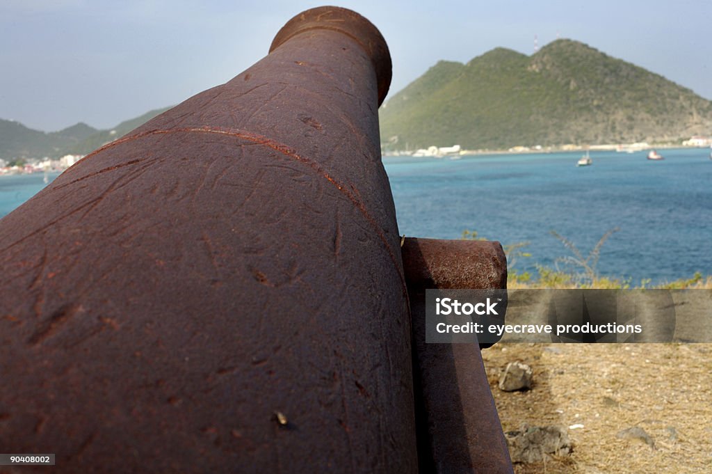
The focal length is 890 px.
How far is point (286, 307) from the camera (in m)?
1.541
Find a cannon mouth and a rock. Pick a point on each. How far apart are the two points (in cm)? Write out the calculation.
Cannon mouth: at (350, 30), depth ~ 288.9 cm
Rock: at (537, 443), depth ~ 282.6 cm
Difference in the image plane ~ 145.2 cm
Depth difference = 288.9 - 282.6 = 6.3 cm
Total distance = sqrt(difference in the image plane**2 + depth difference**2) = sqrt(145.2**2 + 6.3**2) = 145.3 cm
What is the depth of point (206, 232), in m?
1.576
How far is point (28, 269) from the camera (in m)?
1.495
